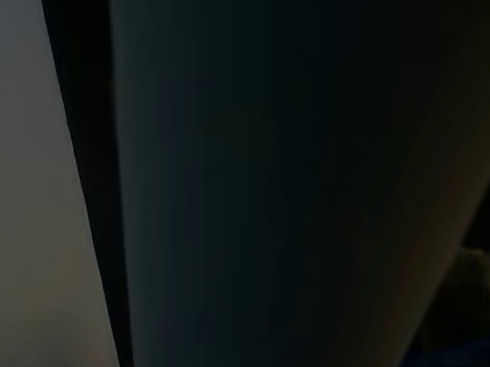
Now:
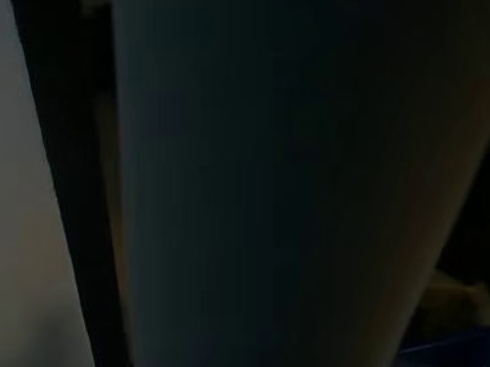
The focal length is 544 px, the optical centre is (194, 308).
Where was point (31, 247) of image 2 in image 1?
[49, 178]
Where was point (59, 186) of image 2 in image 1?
[74, 114]
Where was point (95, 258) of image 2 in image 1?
[108, 190]
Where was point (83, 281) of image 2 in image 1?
[97, 213]
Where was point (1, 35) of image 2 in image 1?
out of view
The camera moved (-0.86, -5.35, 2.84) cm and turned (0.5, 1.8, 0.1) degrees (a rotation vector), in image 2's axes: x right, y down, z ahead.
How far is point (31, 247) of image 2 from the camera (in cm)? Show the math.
In image 1: (49, 178)
Lens distortion: small
Without the rotation = (49, 178) rotated by (-0.5, -1.8, -0.1) degrees = (31, 182)
Disparity in y = 182 − 247 = -65 px
Pixels from centre = 182 − 308 = -126 px
Depth = (focal length × move down − pixels from centre × move ahead) / disparity = (544 × (-5.35) − (-126) × 2.84) / (-65) = (-2910.4 − (-357.84)) / (-65) = -2552.56 / (-65) = 39.3 cm
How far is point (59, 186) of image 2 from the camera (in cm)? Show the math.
In image 1: (74, 114)
Lens distortion: small
Without the rotation = (74, 114) rotated by (-0.5, -1.8, -0.1) degrees = (56, 118)
Disparity in y = 118 − 186 = -68 px
Pixels from centre = 118 − 308 = -190 px
Depth = (focal length × move down − pixels from centre × move ahead) / disparity = (544 × (-5.35) − (-190) × 2.84) / (-68) = (-2910.4 − (-539.6)) / (-68) = -2370.8 / (-68) = 34.9 cm
